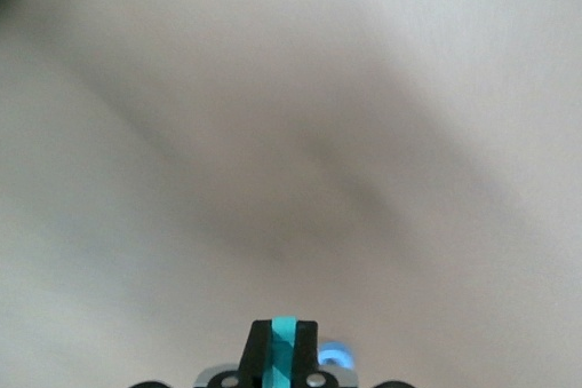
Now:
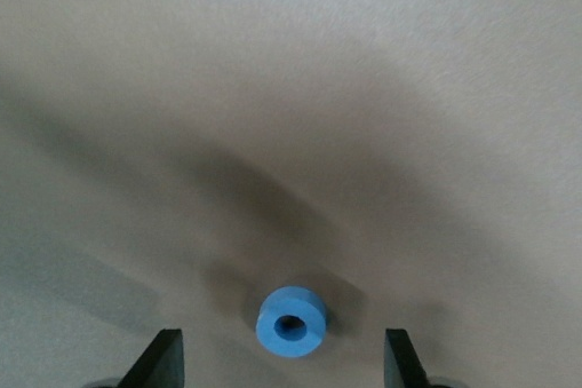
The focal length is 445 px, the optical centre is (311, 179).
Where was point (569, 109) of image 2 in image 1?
[502, 283]
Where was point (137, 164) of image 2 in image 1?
[266, 267]
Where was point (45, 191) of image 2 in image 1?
[213, 270]
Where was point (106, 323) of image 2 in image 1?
[228, 339]
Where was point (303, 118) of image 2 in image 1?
[358, 262]
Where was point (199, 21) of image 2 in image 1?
[314, 209]
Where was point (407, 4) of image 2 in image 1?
[424, 221]
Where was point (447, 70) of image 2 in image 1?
[439, 254]
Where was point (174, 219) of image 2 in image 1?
[279, 296]
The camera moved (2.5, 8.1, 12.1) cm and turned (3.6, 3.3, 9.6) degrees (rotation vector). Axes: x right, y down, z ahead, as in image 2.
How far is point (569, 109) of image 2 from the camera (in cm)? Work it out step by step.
Same point in image 1: (502, 283)
Lens distortion: small
Without the rotation = (502, 283) rotated by (-3.6, -3.3, -9.6) degrees = (492, 279)
Shift in y = 279 - 109 = 170 px
Pixels from centre = 279 - 179 = 100 px
Depth = (focal length * move down - pixels from centre * move ahead) / shift = (445 * 8.1 - 100 * 12.1) / 170 = (3604.5 - 1210) / 170 = 2394.5 / 170 = 14.1 cm
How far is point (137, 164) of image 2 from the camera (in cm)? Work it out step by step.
Same point in image 1: (266, 267)
Lens distortion: small
Without the rotation = (266, 267) rotated by (-3.6, -3.3, -9.6) degrees = (257, 306)
Shift in y = 306 - 164 = 142 px
Pixels from centre = 306 - 179 = 127 px
Depth = (focal length * move down - pixels from centre * move ahead) / shift = (445 * 8.1 - 127 * 12.1) / 142 = (3604.5 - 1536.7) / 142 = 2067.8 / 142 = 14.6 cm
